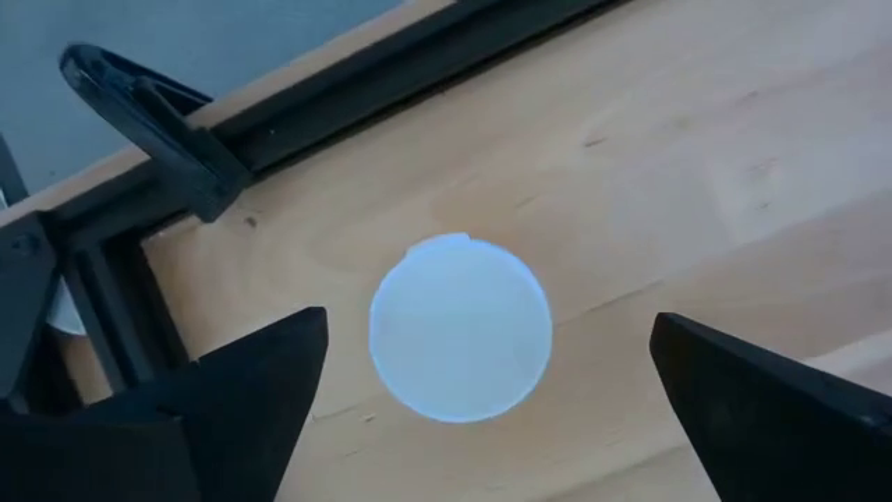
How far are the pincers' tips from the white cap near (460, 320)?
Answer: I estimate 9mm.
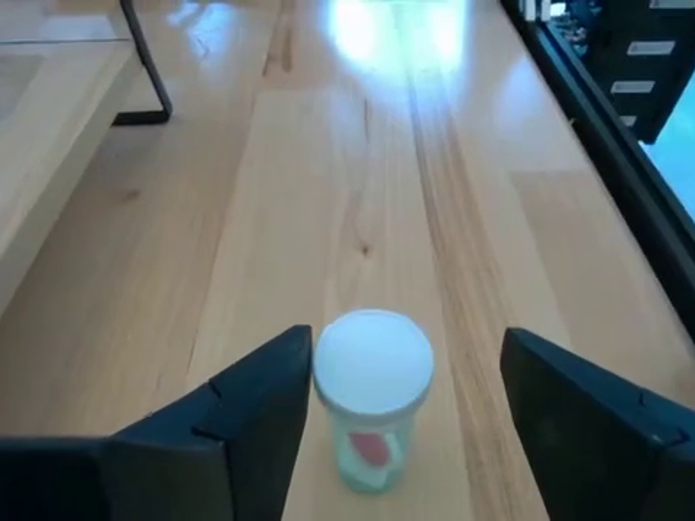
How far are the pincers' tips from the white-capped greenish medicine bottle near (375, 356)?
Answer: I estimate 10mm.
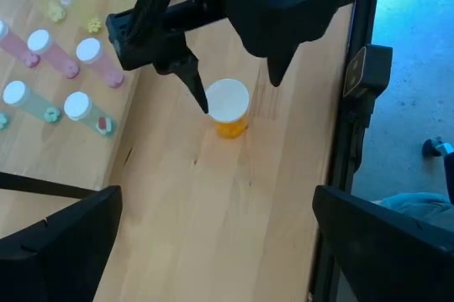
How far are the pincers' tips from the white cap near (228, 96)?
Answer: I estimate 183mm.
